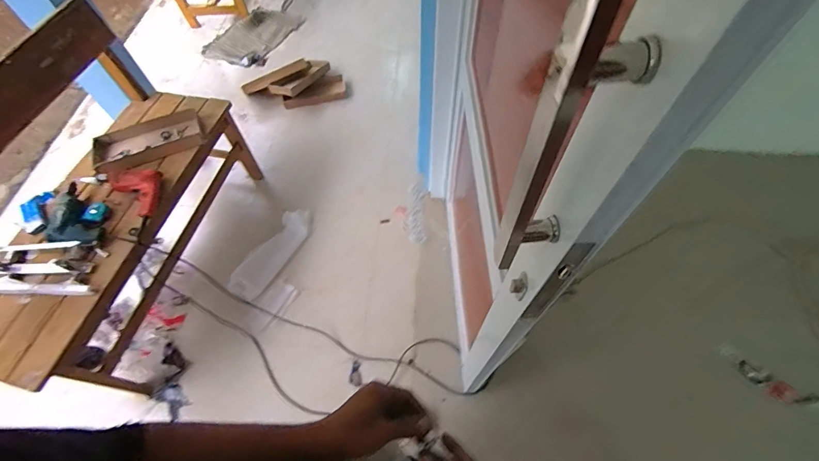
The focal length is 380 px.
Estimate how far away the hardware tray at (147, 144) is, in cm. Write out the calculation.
Opposite edges: (92, 159), (203, 124)
Real size ≈ 42.0 cm
Size in the image = √((203 - 92)² + (159 - 124)²) = 116 px
Depth = focal length × real size / size in the image = 380 × 42.0 / 116 = 137.6 cm
